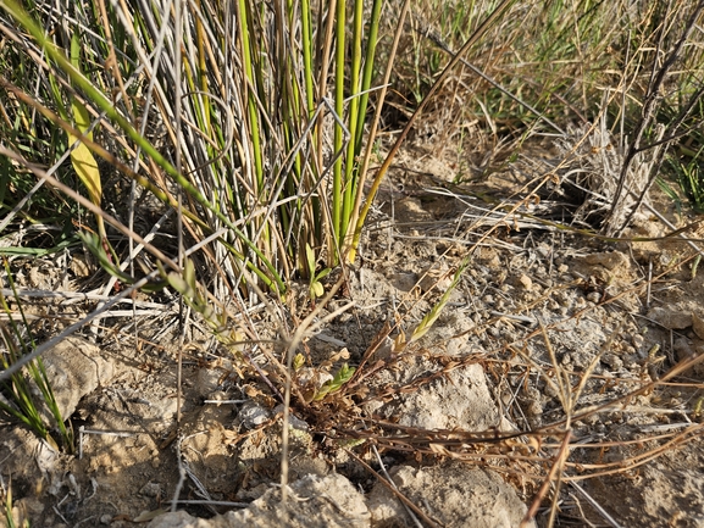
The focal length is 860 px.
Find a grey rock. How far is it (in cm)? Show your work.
Location: (448, 498)
Edge pixels: (370, 495), (525, 505)
Apparent size = √((525 - 370)² + (505 - 495)²) = 155 px
True size ≈ 9.4 cm
Distance from the camera = focal length · true size / apparent size = 860 · 9.4 / 155 = 52.2 cm
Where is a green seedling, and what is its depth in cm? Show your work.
Location: (438, 305)
Edge pixels: (410, 343), (469, 257)
Apparent size = √((469 - 410)² + (343 - 257)²) = 104 px
True size ≈ 6.7 cm
Distance from the camera = focal length · true size / apparent size = 860 · 6.7 / 104 = 55.4 cm
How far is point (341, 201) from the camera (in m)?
0.598
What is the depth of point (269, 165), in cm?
59.5
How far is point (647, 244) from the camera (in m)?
0.718
